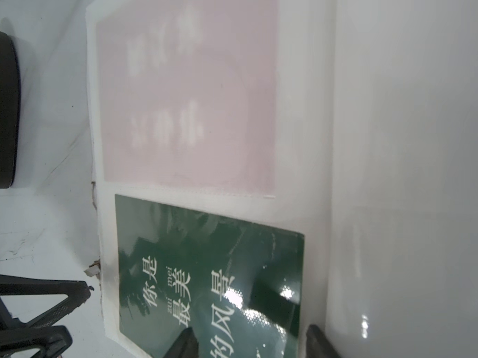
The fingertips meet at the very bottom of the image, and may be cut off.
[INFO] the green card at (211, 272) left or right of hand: left
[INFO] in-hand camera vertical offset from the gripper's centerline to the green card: up 0.009 m
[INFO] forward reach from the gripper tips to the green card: 0.028 m
